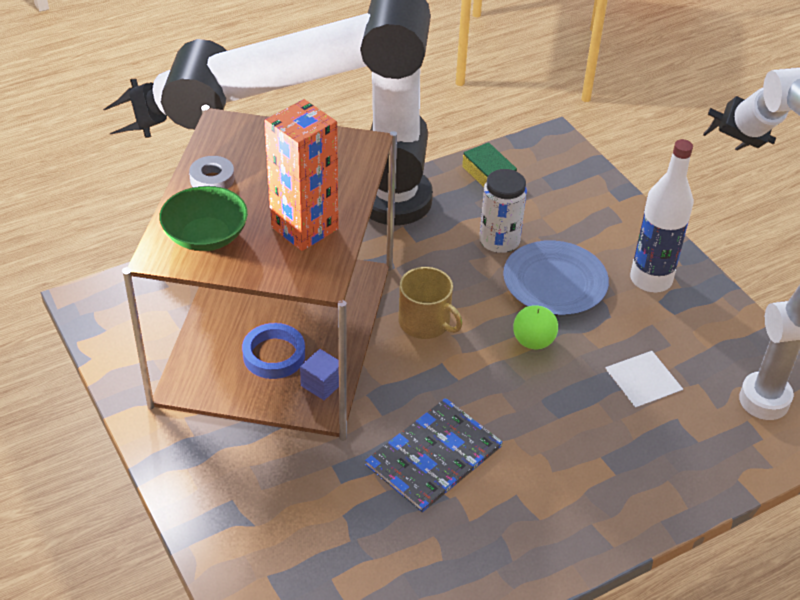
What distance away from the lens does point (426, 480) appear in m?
1.882

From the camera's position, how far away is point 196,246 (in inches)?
68.94

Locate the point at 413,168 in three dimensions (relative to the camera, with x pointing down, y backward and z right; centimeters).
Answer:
(-23.4, -220.7, 2.4)

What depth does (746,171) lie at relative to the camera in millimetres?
3488

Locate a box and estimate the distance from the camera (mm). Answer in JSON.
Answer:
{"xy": [302, 173], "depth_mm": 1702}

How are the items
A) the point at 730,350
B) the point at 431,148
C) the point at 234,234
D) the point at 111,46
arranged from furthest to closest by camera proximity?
the point at 111,46 → the point at 431,148 → the point at 730,350 → the point at 234,234

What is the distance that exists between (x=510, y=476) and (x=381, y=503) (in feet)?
0.672

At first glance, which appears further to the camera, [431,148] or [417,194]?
[431,148]

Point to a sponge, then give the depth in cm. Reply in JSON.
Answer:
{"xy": [484, 162], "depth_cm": 237.5}

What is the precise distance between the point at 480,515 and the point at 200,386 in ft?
1.641

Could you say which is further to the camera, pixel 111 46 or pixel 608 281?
pixel 111 46

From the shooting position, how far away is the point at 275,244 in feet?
5.941

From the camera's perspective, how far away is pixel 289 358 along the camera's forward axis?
2015mm

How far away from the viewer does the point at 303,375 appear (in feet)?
6.498

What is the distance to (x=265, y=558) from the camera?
1.791 m

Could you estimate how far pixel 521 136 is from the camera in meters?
2.494

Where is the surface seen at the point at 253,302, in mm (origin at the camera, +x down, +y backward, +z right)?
(4, -2134, -252)

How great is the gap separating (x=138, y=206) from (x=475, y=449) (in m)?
1.680

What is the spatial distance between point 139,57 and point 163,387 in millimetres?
2040
